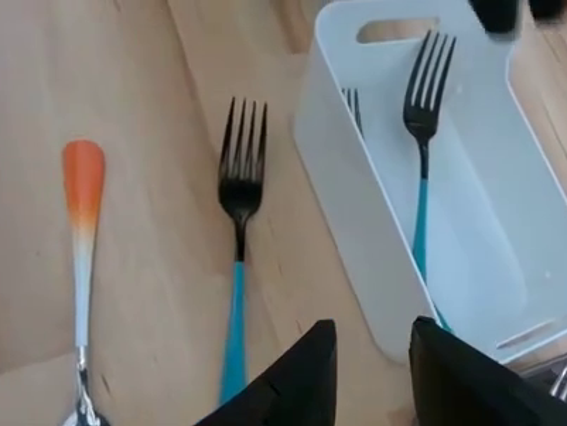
Two claims: the blue handle located at (235, 361) is to the left of the teal handle located at (424, 181), or the blue handle located at (235, 361) is to the right of the teal handle located at (424, 181), from the camera's view. Which direction appears in the false claim: right or left?
right
If you listed the objects in the order a Hebrew reader scans a line, which comes first, the blue handle located at (235, 361) or the teal handle located at (424, 181)?
the teal handle
